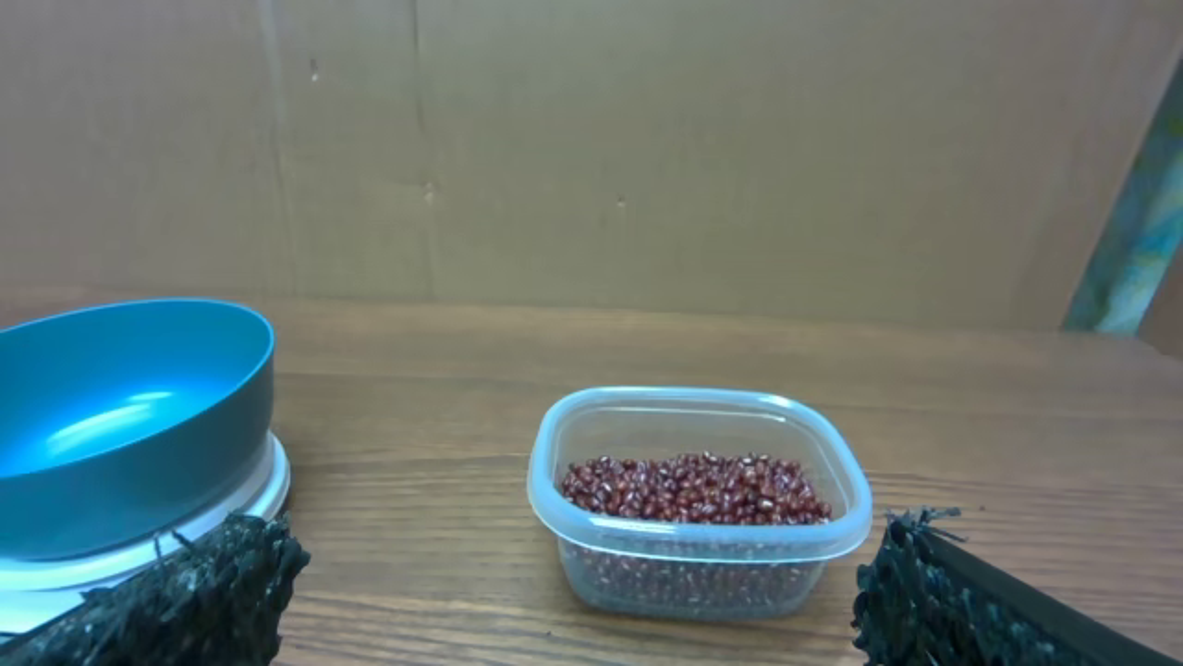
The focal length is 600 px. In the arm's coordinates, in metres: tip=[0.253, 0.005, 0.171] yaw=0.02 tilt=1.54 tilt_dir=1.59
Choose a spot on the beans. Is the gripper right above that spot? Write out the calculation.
Beans: pixel (694, 491)
Going straight down, the gripper lands: below the picture
Offset right in the picture ≈ 0.059 m
Offset up in the picture ≈ 0.170 m
Picture right, in the arm's axes = (cos(yaw), sin(yaw)) = (cos(0.02), sin(0.02)) = (1.000, 0.020)
Picture up, in the arm's axes = (-sin(yaw), cos(yaw)) = (-0.020, 1.000)
Move = offset right × picture right + offset up × picture up = 0.059 × (1.000, 0.020) + 0.170 × (-0.020, 1.000) = (0.056, 0.171) m
Target = tip + move = (0.253, 0.005) + (0.056, 0.171) = (0.309, 0.176) m
Length of the move = √(0.056² + 0.171²) = 0.180 m
Lined up (within 0.02 m)? 0.180 ≥ 0.02, so no
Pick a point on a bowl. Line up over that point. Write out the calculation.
Bowl: pixel (128, 417)
Going straight down, the gripper lands: below the picture
Offset right in the picture ≈ -0.274 m
Offset up in the picture ≈ 0.226 m
Picture right, in the arm's axes = (cos(yaw), sin(yaw)) = (cos(0.02), sin(0.02)) = (1.000, 0.020)
Picture up, in the arm's axes = (-sin(yaw), cos(yaw)) = (-0.020, 1.000)
Move = offset right × picture right + offset up × picture up = -0.274 × (1.000, 0.020) + 0.226 × (-0.020, 1.000) = (-0.279, 0.221) m
Target = tip + move = (0.253, 0.005) + (-0.279, 0.221) = (-0.026, 0.226) m
Length of the move = √((-0.279)² + 0.221²) = 0.356 m
Lined up before moving (within 0.02 m)? 0.356 ≥ 0.02, so no
